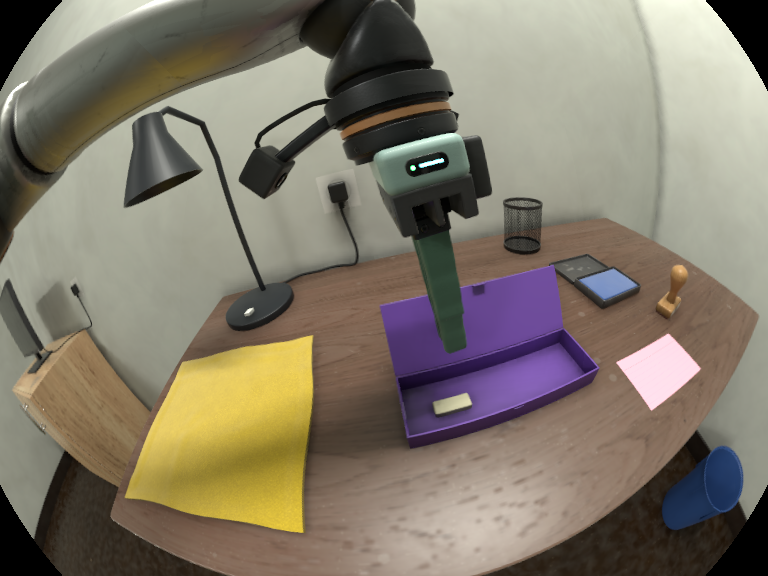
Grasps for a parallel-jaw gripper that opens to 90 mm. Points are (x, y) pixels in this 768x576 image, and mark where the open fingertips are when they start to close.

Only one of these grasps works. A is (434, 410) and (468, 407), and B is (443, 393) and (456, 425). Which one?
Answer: B

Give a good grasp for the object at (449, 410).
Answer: [[447, 393], [457, 424]]

